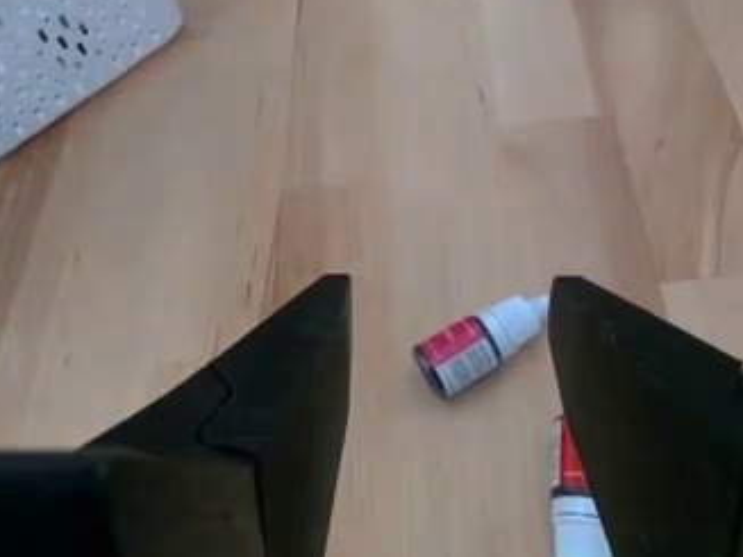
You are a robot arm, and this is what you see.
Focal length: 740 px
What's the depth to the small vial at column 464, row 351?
Estimated at 236 mm.
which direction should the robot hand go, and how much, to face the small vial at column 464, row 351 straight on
About 14 mm right and 75 mm down.
